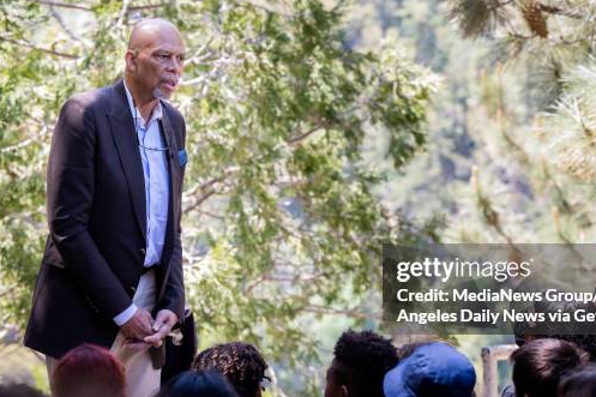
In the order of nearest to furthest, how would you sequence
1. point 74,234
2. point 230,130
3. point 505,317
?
point 74,234 < point 505,317 < point 230,130

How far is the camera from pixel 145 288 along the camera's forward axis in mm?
6210

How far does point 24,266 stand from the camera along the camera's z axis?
45.7 ft

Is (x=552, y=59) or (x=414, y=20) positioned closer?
(x=552, y=59)

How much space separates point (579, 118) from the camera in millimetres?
12245

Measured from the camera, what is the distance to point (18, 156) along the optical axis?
1392 centimetres

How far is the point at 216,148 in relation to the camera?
47.8 feet

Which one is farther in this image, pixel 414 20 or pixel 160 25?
pixel 414 20

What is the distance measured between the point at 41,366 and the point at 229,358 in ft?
55.5

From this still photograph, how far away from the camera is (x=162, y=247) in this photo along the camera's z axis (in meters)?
6.23

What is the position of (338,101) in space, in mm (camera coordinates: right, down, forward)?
(294, -700, 15546)

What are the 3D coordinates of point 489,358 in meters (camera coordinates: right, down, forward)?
(0.65, 0.54, 7.35)

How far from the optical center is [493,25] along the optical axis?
48.0 feet

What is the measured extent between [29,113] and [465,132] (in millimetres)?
54550

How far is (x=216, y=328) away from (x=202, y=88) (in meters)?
1.67

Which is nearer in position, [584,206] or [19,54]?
[19,54]

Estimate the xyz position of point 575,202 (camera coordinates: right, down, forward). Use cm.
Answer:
(291, 4, 2262)

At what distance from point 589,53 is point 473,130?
115 feet

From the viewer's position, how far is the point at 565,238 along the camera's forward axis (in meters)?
18.9

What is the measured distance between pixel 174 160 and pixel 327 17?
9396mm

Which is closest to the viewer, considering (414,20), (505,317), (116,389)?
(116,389)

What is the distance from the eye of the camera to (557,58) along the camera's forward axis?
49.4 feet

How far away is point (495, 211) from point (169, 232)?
49.6 ft
